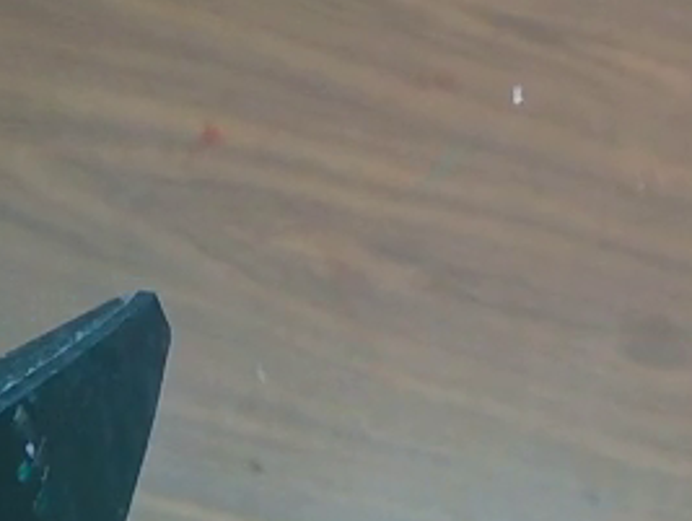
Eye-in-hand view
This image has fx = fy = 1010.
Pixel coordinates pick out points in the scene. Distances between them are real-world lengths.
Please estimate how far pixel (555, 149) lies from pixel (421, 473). Approximately 0.198 m
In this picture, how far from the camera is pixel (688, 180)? Approximately 0.572 m
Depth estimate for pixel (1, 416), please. Approximately 0.109 m
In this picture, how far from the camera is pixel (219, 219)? Approximately 0.519 m
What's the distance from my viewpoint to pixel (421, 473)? Approximately 0.488 m
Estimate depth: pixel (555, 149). Approximately 0.565 m
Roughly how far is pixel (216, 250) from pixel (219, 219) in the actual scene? Approximately 0.017 m
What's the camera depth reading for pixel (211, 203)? Approximately 0.521 m
